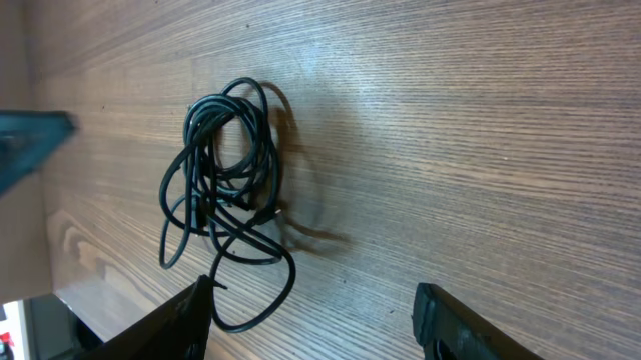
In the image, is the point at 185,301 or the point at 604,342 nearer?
the point at 185,301

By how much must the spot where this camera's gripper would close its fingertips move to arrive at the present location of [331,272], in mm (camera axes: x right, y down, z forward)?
(12, 46, 186)

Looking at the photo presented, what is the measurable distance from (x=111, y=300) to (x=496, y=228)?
64.8 centimetres

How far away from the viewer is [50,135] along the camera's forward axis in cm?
20.1

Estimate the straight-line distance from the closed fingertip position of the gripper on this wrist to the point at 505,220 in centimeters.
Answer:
15.4

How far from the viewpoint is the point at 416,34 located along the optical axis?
21.5cm

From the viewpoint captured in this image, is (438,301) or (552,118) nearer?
(438,301)

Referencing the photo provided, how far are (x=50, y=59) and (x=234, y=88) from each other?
0.551 m

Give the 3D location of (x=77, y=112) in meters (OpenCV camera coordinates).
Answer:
(-0.431, -0.120, 0.578)

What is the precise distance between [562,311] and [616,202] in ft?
0.223

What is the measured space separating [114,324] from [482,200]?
66.6 centimetres

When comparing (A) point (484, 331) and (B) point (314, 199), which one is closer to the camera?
(A) point (484, 331)

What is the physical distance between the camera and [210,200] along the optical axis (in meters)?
0.294

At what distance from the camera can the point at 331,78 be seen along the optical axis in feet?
0.848

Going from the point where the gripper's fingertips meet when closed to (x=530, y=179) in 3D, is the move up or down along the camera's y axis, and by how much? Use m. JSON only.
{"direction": "up", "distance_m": 0.035}

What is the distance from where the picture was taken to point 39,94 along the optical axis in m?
0.694

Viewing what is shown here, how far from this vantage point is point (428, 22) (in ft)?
0.690

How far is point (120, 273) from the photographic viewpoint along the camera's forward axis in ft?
1.792

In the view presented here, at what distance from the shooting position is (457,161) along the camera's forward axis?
0.687 feet

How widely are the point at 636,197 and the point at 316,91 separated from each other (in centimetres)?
20.9

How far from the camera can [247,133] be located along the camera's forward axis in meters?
0.321

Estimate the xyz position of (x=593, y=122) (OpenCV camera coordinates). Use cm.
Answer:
(14.4, -3.0, 16.7)

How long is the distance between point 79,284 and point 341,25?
75.9 centimetres

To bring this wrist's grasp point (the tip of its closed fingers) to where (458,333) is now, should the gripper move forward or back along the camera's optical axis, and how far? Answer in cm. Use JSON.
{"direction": "back", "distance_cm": 2.5}

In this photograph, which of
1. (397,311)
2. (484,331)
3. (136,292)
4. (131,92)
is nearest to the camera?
(484,331)

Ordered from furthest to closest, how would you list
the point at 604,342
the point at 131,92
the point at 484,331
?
the point at 131,92
the point at 604,342
the point at 484,331

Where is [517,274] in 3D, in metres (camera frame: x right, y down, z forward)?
(0.122, 0.058, 0.196)
